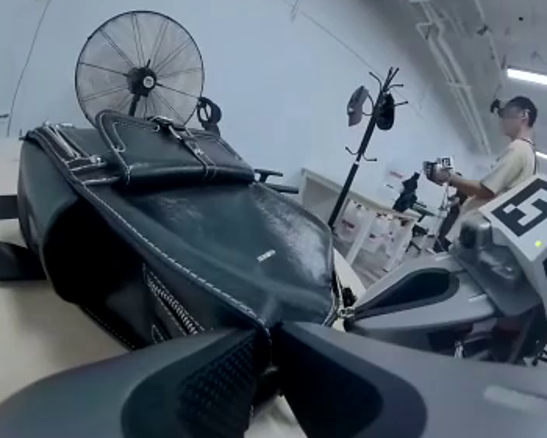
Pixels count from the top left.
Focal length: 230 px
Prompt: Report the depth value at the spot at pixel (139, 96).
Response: 110.5 cm

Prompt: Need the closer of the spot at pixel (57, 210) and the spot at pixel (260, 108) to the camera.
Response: the spot at pixel (57, 210)

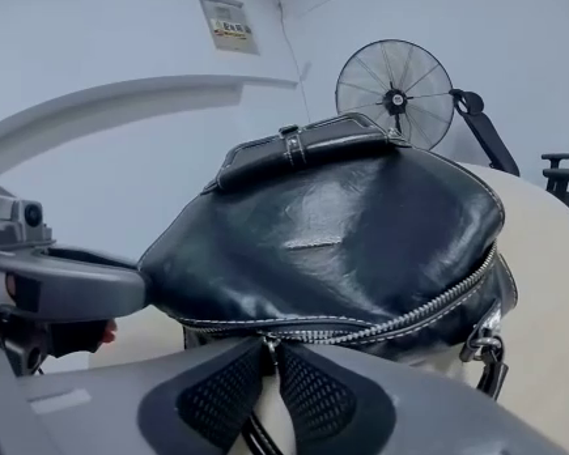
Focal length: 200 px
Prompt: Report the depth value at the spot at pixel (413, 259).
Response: 8.8 cm

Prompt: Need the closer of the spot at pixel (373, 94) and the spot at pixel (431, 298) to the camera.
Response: the spot at pixel (431, 298)

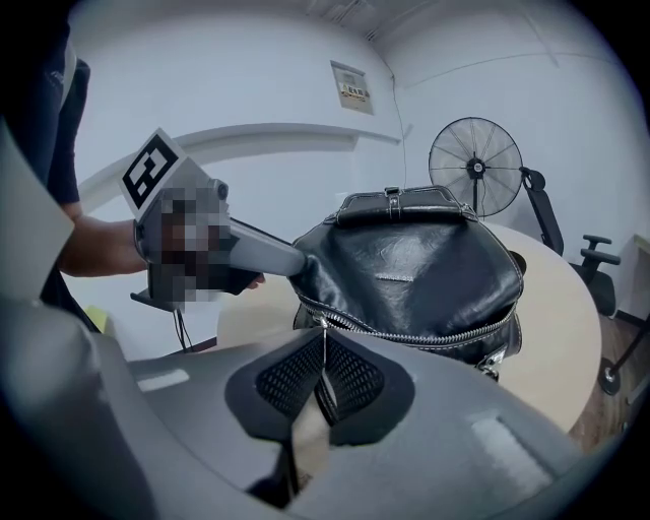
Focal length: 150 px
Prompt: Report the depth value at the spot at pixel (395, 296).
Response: 12.7 cm

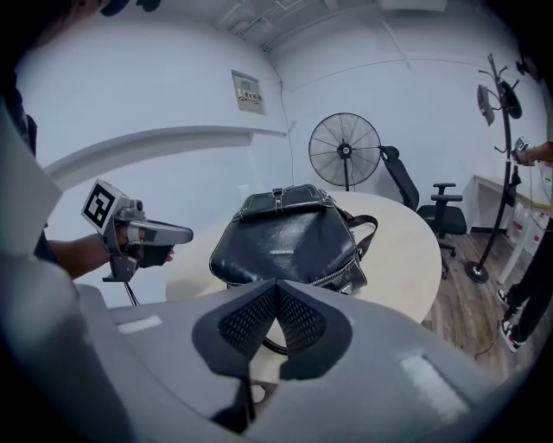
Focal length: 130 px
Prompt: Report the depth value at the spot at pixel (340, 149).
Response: 114.6 cm

